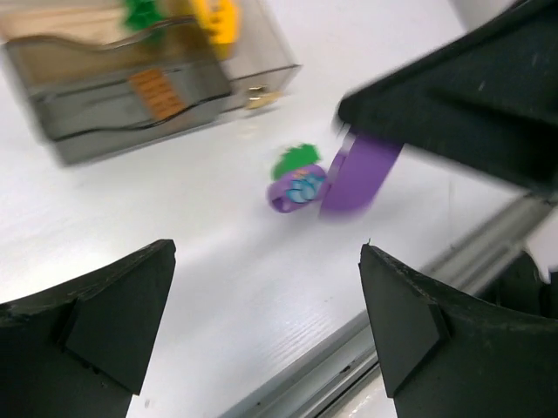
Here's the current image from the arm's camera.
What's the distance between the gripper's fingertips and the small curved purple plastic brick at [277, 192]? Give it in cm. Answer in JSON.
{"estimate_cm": 20.7}
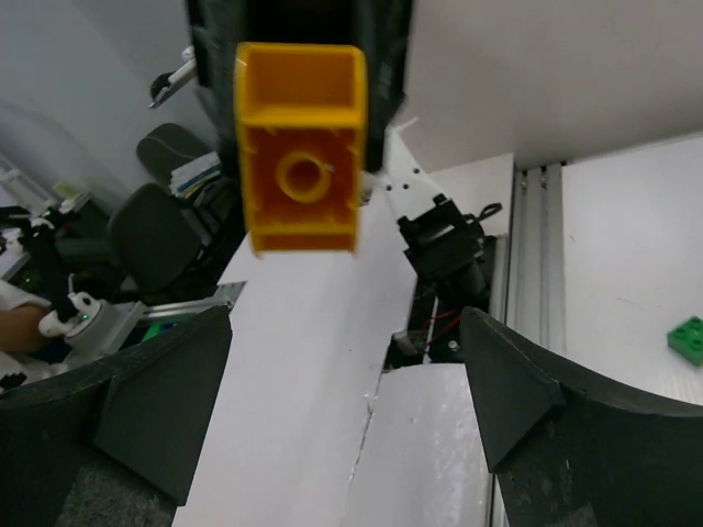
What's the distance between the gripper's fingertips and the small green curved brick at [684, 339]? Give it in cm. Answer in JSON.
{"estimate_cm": 38.5}
